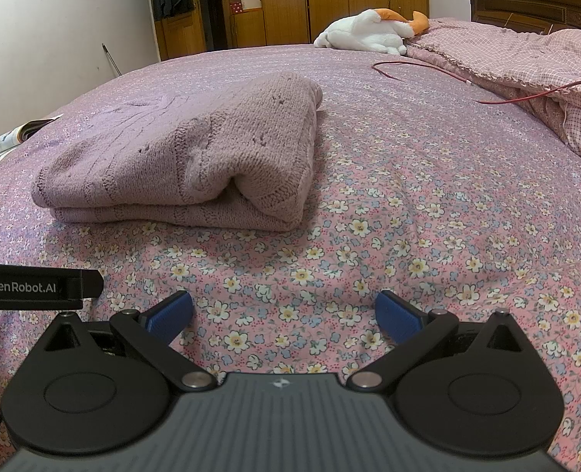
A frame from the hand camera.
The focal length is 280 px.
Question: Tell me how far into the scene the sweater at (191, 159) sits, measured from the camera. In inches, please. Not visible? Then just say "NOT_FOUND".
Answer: 5.2 in.

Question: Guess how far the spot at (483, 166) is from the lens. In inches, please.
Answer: 8.8 in.

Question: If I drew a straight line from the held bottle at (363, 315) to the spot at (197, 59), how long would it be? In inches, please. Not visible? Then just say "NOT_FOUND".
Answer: NOT_FOUND

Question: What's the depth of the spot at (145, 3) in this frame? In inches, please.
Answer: 90.1 in.

